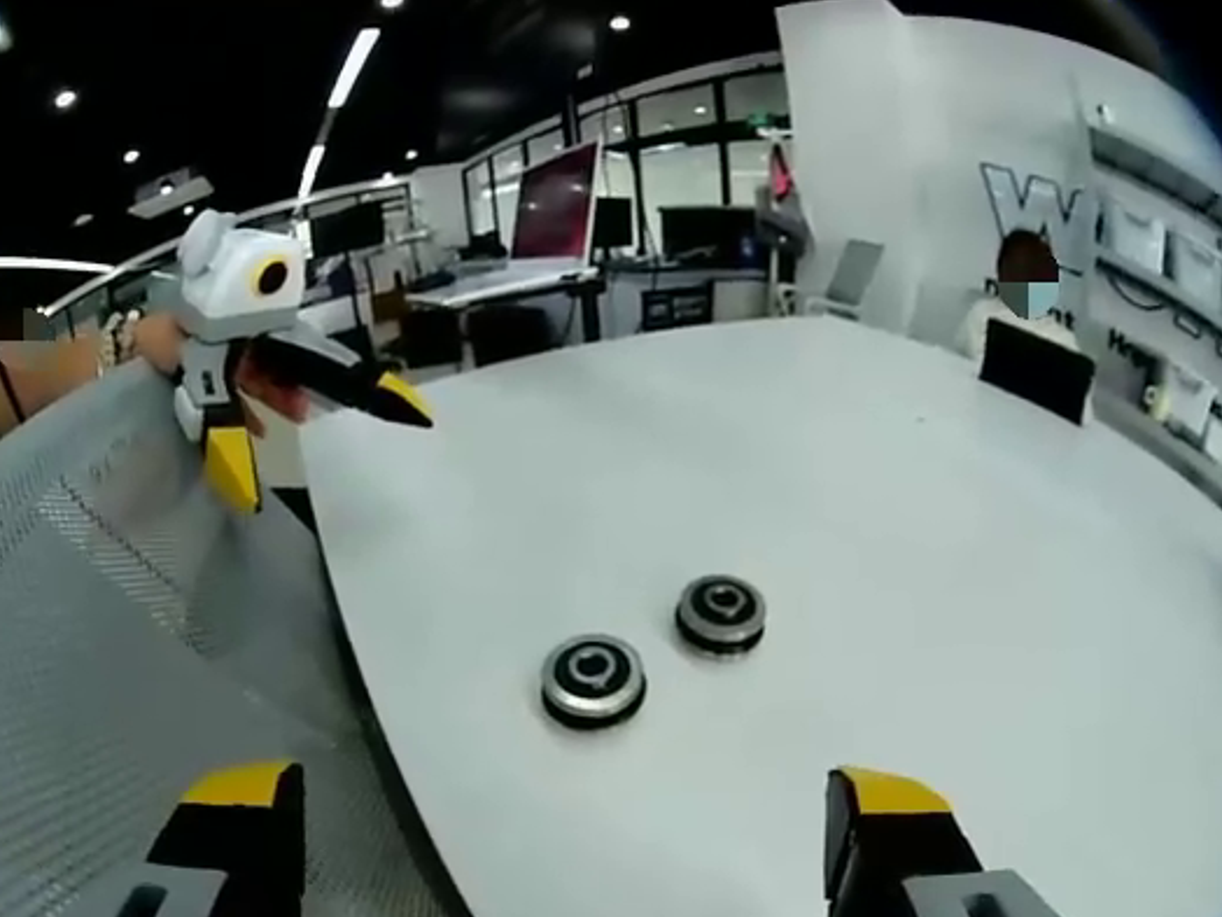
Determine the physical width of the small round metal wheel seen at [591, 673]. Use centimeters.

4.2

